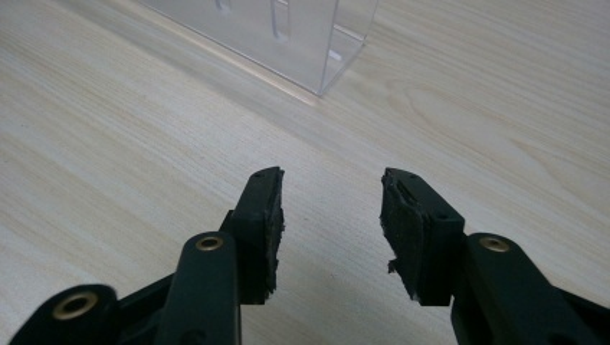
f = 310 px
(1) Compare the depth of the surface at [518, 48] and the surface at [389, 203]; which is closer to the camera?
Solution: The surface at [389, 203].
(2) how far apart the surface at [518, 48] and the surface at [33, 252]
Roughly is fine.
Solution: 32 cm.
(3) What's the camera-distance offset of the surface at [26, 91] beyond the surface at [256, 255]? Roughly is fine.
Solution: 10 cm.
(4) Quick one: depth of the surface at [105, 164]? Roughly is fine.
Solution: 16 cm.
(5) Which is farther out, the surface at [453, 212] or the surface at [33, 252]?
Solution: The surface at [33, 252].
(6) Taking depth into account, what's the distance between the surface at [256, 255] and the surface at [389, 203]? Roughly is fine.
Solution: 4 cm.
(7) Please determine how far apart the surface at [26, 91] and the surface at [105, 164] are. Roughly is fine.
Solution: 7 cm.
